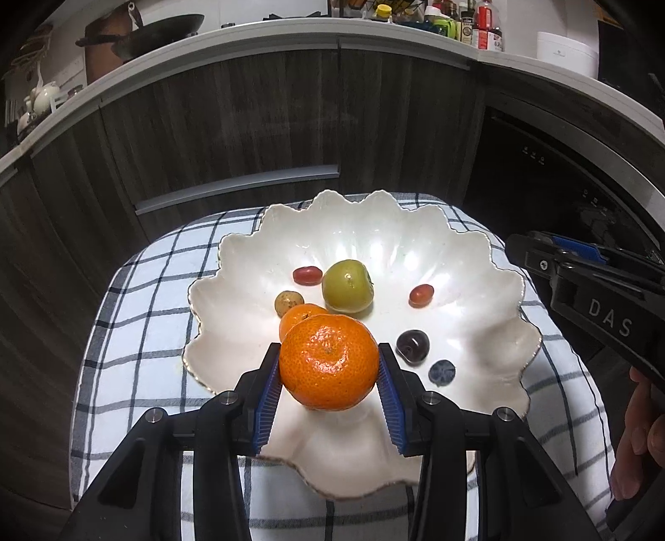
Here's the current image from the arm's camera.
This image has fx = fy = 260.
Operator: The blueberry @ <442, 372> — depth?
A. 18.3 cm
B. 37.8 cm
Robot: A.
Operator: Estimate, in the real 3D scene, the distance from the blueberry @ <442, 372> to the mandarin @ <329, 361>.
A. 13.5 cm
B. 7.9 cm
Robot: A.
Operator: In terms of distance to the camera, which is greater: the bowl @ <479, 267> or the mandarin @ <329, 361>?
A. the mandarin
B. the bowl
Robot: B.
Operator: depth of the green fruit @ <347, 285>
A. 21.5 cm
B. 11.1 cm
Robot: A.
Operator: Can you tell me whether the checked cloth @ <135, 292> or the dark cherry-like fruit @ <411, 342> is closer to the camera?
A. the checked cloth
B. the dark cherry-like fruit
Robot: B.
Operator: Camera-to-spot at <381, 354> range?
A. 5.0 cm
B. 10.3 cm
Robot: B.
